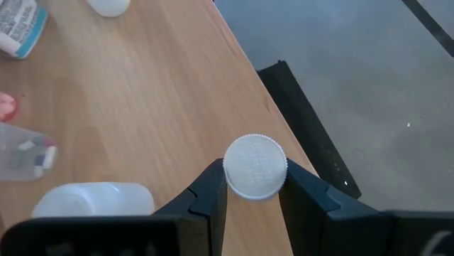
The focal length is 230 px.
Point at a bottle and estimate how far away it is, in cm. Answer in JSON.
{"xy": [92, 198], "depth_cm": 9.6}
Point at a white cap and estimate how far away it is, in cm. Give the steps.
Position in the image: (254, 163)
Endpoints: (255, 134), (255, 200)
Size in the image = 200 − 134 = 66 px
Actual size ≈ 2.5 cm
Distance = focal length × actual size / size in the image = 230 × 2.5 / 66 = 8.7 cm
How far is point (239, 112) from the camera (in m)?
0.165
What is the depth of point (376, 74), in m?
1.195
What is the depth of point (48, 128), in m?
0.166
